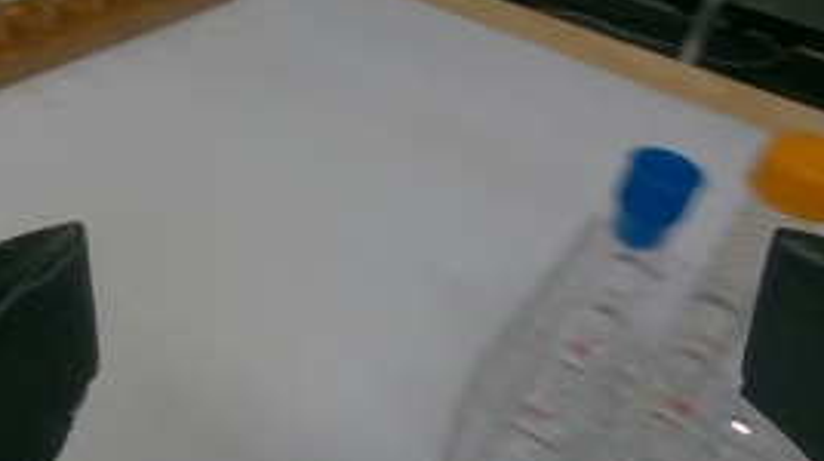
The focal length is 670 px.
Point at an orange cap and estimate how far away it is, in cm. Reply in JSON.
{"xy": [810, 173], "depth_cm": 13.9}
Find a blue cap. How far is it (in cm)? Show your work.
Location: (659, 182)
Endpoints: (624, 243), (673, 154)
Size in the image = √((673 - 624)² + (243 - 154)²) = 102 px
True size ≈ 2.2 cm
Distance from the camera = focal length × true size / size in the image = 670 × 2.2 / 102 = 14.5 cm
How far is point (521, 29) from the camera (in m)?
0.51
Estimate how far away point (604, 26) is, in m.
1.92
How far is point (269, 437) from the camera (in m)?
0.22
